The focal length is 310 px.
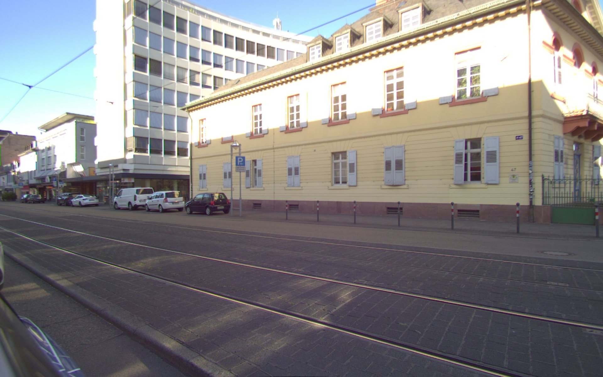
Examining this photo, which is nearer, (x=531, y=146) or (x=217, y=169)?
(x=531, y=146)

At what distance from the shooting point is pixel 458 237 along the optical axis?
10.1m

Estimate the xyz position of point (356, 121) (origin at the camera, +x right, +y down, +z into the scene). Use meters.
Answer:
(3.41, -3.67, 17.98)

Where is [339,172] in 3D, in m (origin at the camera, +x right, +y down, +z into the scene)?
(2.66, -0.90, 19.42)

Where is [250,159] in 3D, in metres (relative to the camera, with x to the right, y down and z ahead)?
(-3.53, -2.09, 23.72)

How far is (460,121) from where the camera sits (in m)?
14.5

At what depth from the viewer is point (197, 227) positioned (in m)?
13.2

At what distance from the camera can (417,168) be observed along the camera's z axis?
15.8 metres

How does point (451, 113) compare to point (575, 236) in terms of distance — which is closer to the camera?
point (575, 236)

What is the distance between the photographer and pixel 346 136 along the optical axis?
18.3 meters

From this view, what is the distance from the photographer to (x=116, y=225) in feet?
46.1

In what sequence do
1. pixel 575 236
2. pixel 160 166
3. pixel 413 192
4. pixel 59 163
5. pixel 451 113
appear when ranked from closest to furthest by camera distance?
pixel 575 236, pixel 451 113, pixel 413 192, pixel 160 166, pixel 59 163

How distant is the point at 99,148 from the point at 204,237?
41.6 meters

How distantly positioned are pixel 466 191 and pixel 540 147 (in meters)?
3.23

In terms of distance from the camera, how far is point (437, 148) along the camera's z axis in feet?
49.8

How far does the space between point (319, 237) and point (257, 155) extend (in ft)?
45.8

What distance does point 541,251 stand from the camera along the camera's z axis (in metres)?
7.38

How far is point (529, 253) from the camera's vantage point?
7.08 metres

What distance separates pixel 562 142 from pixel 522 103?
9.35ft

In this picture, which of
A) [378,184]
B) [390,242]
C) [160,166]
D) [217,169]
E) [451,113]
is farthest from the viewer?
[160,166]

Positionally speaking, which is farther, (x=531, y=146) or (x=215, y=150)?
(x=215, y=150)

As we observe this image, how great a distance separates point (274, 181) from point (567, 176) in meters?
15.6

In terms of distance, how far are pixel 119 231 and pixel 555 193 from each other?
17490 mm
